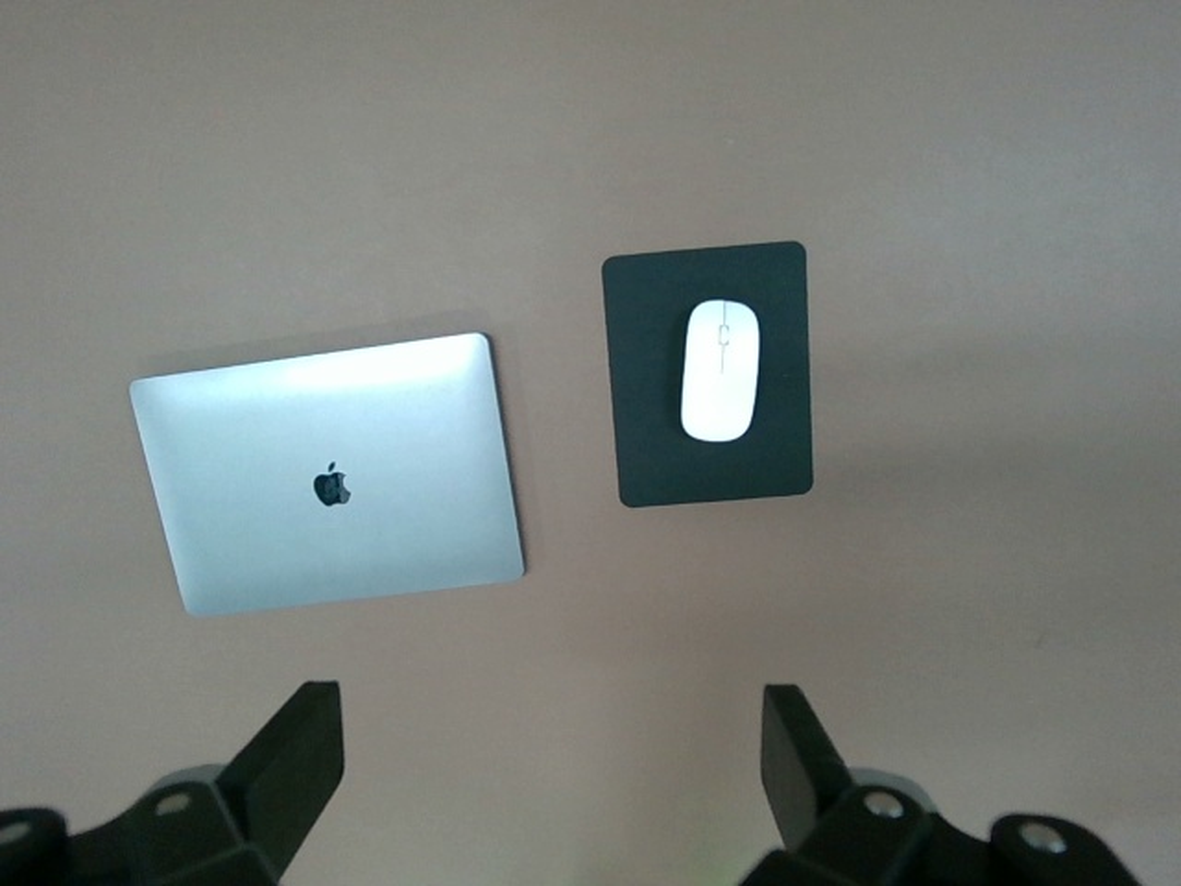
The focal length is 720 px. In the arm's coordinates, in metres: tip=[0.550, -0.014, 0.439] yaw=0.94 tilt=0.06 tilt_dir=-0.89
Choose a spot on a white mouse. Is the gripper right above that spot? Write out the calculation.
White mouse: pixel (720, 383)
Where the gripper would land: (592, 447)
Error right in the picture ~ 0.103 m
Error up in the picture ~ 0.054 m
Picture right, in the arm's axes = (cos(yaw), sin(yaw)) = (cos(0.94), sin(0.94)) = (0.590, 0.808)
Picture up, in the arm's axes = (-sin(yaw), cos(yaw)) = (-0.808, 0.590)
Move = error right * picture right + error up * picture up = 0.103 * (0.590, 0.808) + 0.054 * (-0.808, 0.590) = (0.017, 0.115) m
Target = tip + move = (0.550, -0.014) + (0.017, 0.115) = (0.567, 0.101) m
Length of the move = sqrt(0.017**2 + 0.115**2) = 0.116 m
Lined up (within 0.02 m)? 0.116 >= 0.02, so no
